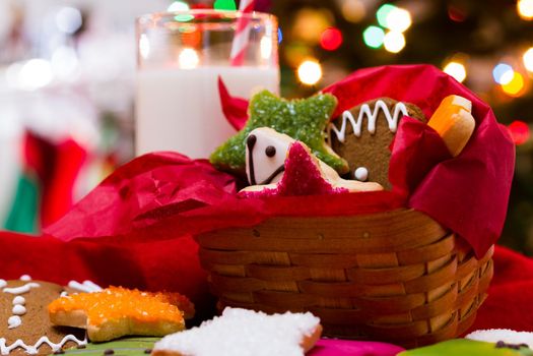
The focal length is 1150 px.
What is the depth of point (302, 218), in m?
0.525
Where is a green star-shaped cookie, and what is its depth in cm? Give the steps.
Position in the image: (283, 122)
Edges: (211, 155), (329, 118)
Apparent size = √((329 − 211)² + (155 − 118)²) = 124 px
Real size ≈ 6.5 cm
Depth = focal length × real size ÷ apparent size = 1150 × 6.5 ÷ 124 = 60.3 cm
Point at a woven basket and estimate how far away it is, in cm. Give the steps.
Position in the image: (352, 274)
Edges: (200, 257), (486, 288)
Apparent size = √((486 − 200)² + (288 − 257)²) = 288 px
Real size ≈ 13.4 cm
Depth = focal length × real size ÷ apparent size = 1150 × 13.4 ÷ 288 = 53.5 cm
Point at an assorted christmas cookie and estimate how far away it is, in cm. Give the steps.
Position in the image: (122, 312)
Edges: (49, 312), (193, 313)
Apparent size = √((193 − 49)² + (313 − 312)²) = 144 px
Real size ≈ 6.8 cm
Depth = focal length × real size ÷ apparent size = 1150 × 6.8 ÷ 144 = 54.3 cm
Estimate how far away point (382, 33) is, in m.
1.026
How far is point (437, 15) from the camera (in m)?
1.028
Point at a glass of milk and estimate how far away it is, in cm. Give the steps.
Position in the image: (196, 75)
Edges: (135, 146), (255, 12)
Apparent size = √((255 − 135)² + (146 − 12)²) = 180 px
Real size ≈ 11.9 cm
Depth = focal length × real size ÷ apparent size = 1150 × 11.9 ÷ 180 = 76.0 cm
